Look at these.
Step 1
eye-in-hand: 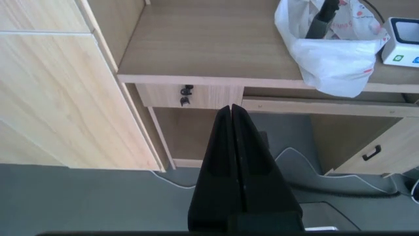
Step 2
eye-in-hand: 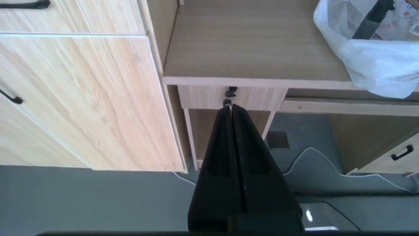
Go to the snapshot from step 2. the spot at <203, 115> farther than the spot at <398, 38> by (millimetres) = 620
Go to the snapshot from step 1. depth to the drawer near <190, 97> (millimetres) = 615
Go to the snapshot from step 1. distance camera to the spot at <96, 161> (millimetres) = 1016
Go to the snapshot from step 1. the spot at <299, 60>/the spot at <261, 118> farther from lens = spot at <261, 118>
